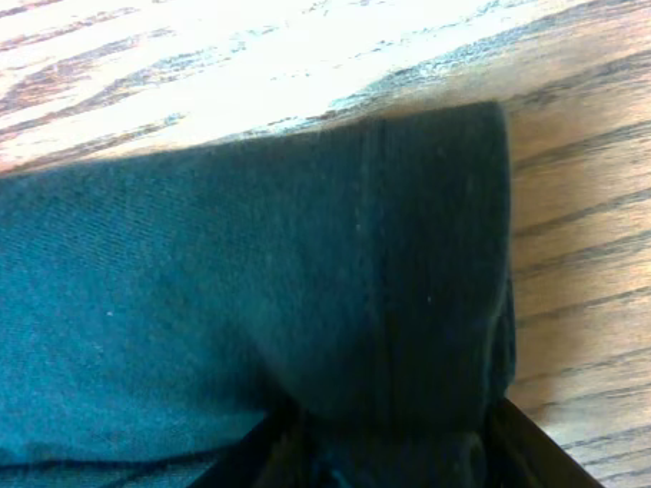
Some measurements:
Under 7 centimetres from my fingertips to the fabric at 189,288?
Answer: Yes
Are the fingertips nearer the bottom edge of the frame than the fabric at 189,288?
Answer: Yes
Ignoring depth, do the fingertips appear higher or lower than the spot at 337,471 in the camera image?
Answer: Higher
